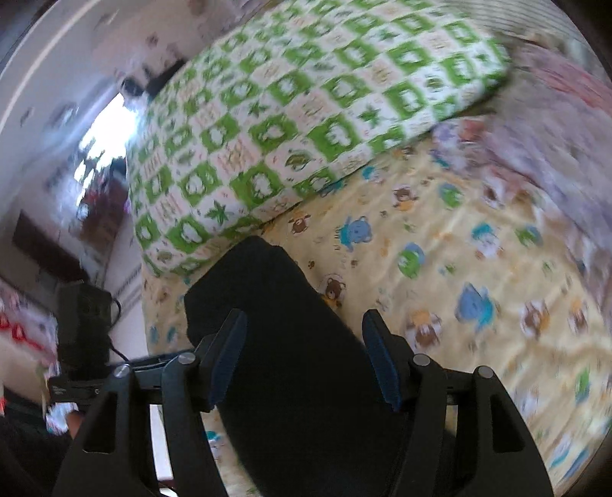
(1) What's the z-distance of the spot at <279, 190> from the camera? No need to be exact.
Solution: Depth: 23 centimeters.
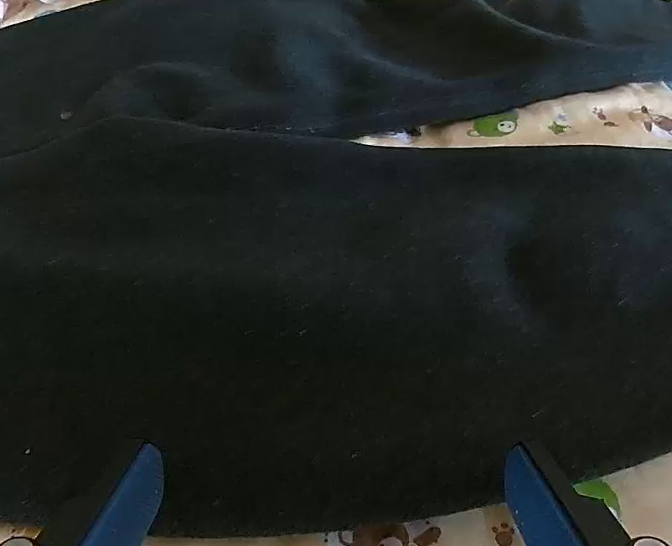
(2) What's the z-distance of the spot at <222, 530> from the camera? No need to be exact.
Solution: Depth: 12 centimeters.
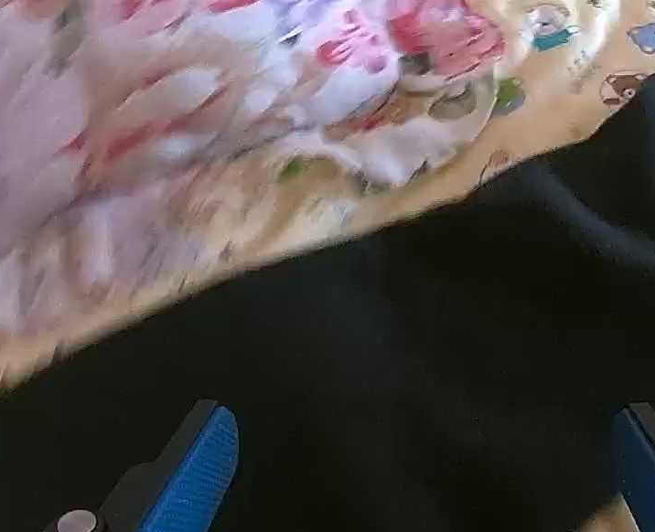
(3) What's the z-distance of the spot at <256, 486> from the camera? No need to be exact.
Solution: Depth: 17 centimeters.
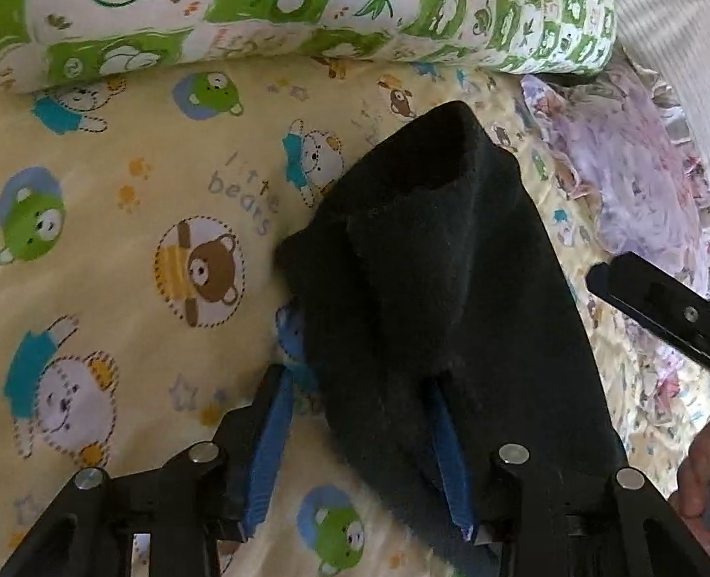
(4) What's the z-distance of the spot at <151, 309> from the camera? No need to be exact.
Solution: Depth: 10 centimeters.
